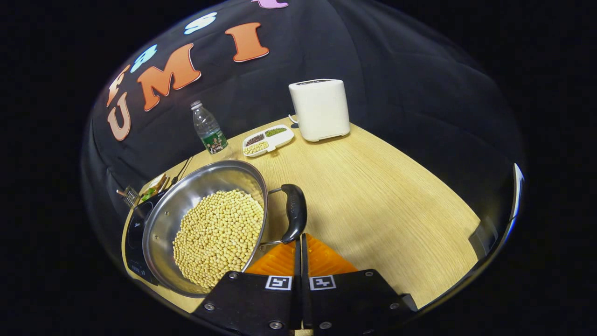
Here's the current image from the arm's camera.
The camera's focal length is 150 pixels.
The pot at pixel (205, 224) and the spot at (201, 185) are 97 millimetres apart.
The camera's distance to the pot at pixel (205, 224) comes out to 208 millimetres.
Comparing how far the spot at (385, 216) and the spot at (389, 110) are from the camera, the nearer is the spot at (385, 216).
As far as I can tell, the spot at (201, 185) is 261 millimetres from the camera.
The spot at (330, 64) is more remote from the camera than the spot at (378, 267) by 399 millimetres.
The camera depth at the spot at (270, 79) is 522 millimetres.
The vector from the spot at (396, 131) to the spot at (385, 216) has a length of 627 millimetres.
